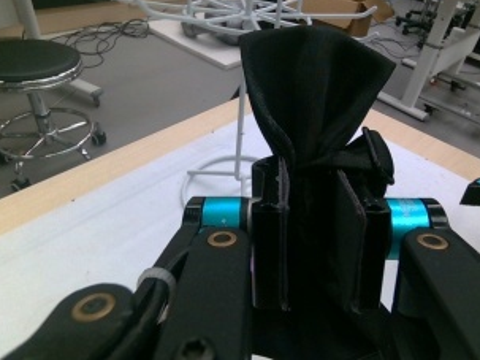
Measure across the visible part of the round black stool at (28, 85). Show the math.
Physical size ≈ 39.8 cm
Opposite edges: (11, 41), (56, 154)
Apparent size = √((56 - 11)² + (154 - 41)²) = 122 px
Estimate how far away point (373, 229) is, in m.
0.076
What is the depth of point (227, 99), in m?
1.863
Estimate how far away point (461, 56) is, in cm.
219.8
